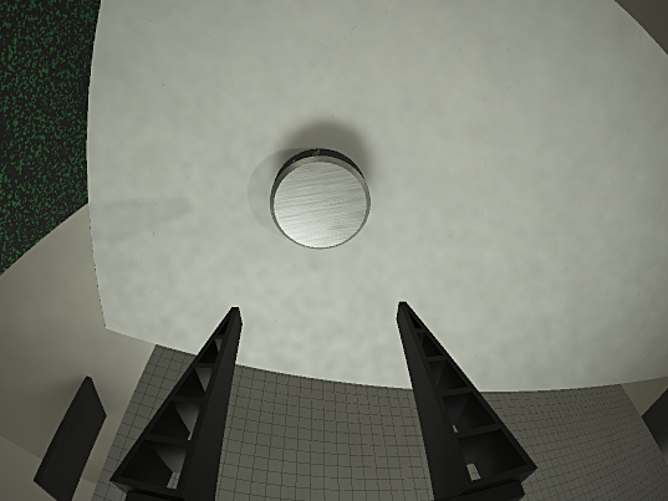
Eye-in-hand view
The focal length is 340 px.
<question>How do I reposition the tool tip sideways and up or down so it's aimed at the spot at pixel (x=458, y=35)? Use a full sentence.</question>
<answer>Relative to where the gripper currently aims, the spot at pixel (x=458, y=35) lies 0.124 metres to the right and 0.141 metres up.</answer>
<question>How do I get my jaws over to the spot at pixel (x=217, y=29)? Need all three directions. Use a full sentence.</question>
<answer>Getting the fingertips onto the spot at pixel (x=217, y=29) requires moving 0.082 metres to the left, 0.140 metres up and 0.180 metres forward.</answer>
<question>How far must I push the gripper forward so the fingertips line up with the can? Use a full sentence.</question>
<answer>Only counting the approach direction, the can is forward of the fingertip plane by 0.144 metres.</answer>
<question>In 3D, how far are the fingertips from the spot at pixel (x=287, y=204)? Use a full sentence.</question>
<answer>Right now, the spot at pixel (x=287, y=204) is 0.146 metres from the gripper tips.</answer>
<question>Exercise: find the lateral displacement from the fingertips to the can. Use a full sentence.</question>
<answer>The arm's lateral step to align the jaws with the can is 0.004 metres to the right.</answer>
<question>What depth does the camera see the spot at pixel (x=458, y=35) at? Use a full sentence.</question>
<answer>Measured from the camera, the spot at pixel (x=458, y=35) is 0.234 metres away.</answer>
